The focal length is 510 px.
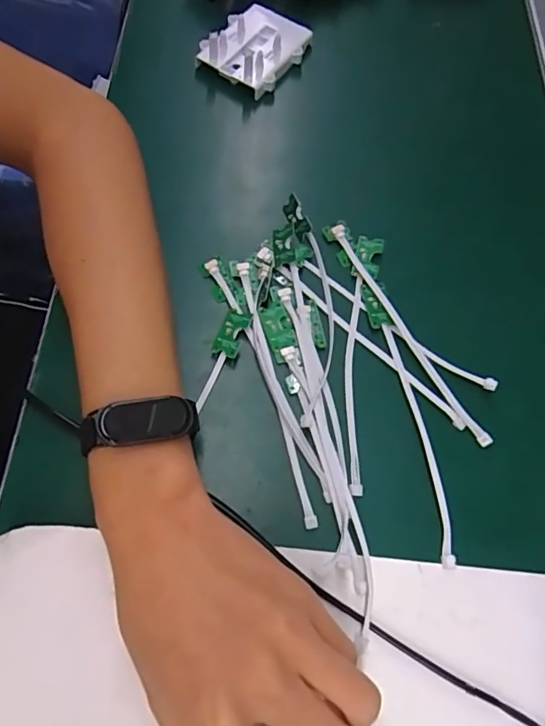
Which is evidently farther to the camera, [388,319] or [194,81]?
[194,81]

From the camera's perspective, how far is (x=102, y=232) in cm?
26.9

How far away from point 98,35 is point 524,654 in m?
0.836

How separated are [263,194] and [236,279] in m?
0.075

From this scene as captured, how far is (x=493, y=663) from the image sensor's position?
268 millimetres

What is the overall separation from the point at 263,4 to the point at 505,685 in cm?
48.2

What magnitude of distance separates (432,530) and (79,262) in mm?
237

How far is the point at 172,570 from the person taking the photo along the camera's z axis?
0.229 meters

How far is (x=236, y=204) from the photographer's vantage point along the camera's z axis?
1.170 ft

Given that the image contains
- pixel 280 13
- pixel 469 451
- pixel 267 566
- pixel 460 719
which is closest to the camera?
pixel 267 566

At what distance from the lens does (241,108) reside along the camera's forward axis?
0.390 metres

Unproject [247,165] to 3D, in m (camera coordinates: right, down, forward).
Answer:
(-0.019, -0.147, 0.369)

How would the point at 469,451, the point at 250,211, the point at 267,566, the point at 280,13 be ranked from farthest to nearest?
1. the point at 280,13
2. the point at 250,211
3. the point at 469,451
4. the point at 267,566

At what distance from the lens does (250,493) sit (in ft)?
0.956

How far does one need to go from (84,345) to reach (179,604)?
134mm

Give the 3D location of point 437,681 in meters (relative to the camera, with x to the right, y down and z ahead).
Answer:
(0.077, 0.149, 0.264)

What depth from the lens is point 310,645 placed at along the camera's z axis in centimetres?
21.6

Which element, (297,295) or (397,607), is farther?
(297,295)

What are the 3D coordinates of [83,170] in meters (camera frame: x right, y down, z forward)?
(-0.104, -0.106, 0.268)

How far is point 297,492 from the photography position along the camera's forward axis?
29.0cm

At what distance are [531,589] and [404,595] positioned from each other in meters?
0.064

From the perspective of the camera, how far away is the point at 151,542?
0.779 ft

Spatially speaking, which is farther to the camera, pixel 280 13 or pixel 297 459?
pixel 280 13
